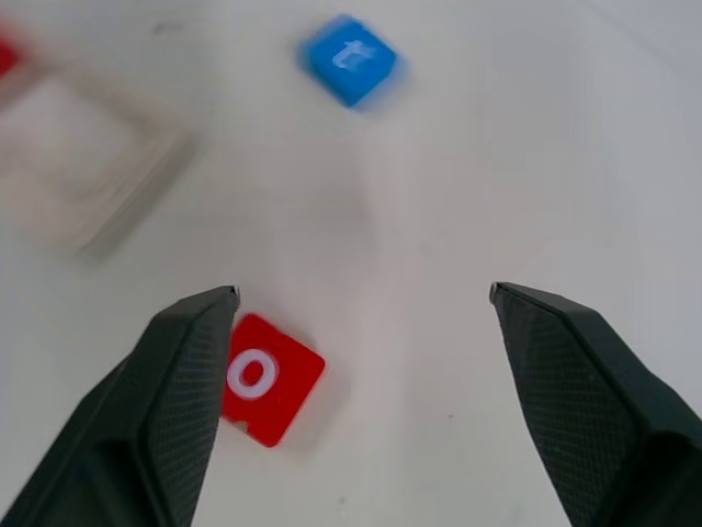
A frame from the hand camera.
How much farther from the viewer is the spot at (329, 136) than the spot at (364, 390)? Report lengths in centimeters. roughly 3.2 centimetres
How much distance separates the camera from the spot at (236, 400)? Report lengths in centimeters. roughly 14.9 centimetres
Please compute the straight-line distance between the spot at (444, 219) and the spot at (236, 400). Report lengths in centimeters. roughly 11.7 centimetres
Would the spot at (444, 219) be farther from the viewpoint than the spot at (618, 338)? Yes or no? yes
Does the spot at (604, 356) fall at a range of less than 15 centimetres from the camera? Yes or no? yes
